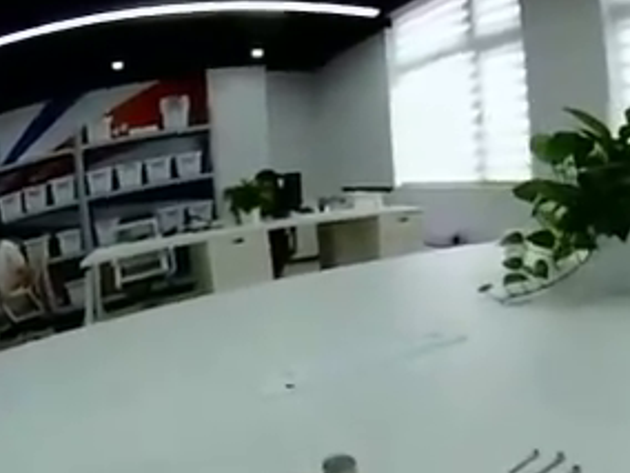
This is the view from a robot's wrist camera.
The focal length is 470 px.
Let me know the depth of the cotter pins at (544, 471). Give it in cm.

28 cm

Which is the more distant of pixel (276, 403) and pixel (622, 67)?

pixel (622, 67)

Along the viewing direction, how far away is pixel (555, 294)? Give it in cm.

77 cm

Pixel (271, 329) vs pixel (5, 189), which is nearer the lens?

pixel (271, 329)

Which is closest to the camera between pixel (462, 41) and pixel (256, 272)?

pixel (256, 272)

